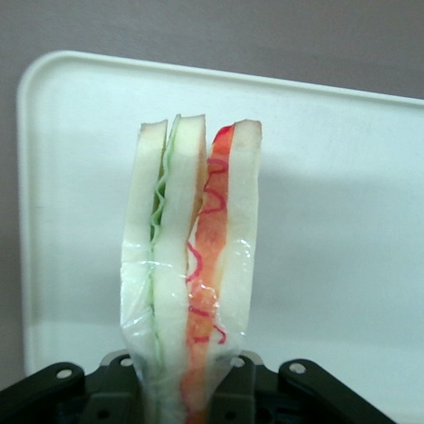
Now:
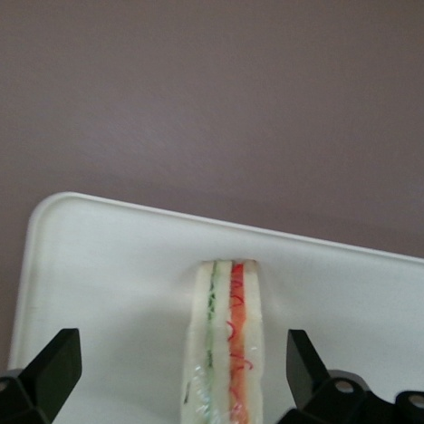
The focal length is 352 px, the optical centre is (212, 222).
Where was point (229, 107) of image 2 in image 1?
out of view
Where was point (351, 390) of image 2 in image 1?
on the gripper
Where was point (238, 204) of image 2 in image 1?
[279, 56]
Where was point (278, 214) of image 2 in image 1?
[329, 67]
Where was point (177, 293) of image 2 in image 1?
hidden
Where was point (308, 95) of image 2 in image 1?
out of view
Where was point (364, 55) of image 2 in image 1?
out of view
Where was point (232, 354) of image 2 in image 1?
moved
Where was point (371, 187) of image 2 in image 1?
out of view
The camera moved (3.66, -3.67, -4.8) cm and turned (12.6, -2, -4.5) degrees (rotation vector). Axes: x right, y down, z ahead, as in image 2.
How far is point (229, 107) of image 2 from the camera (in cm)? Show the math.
Match in image 1: out of view, so can't triangulate
Estimated depth ≈ 28.6 cm
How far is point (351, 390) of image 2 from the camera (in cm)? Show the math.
Match in image 1: it moves with the camera, so can't triangulate
Estimated depth ≈ 10.2 cm
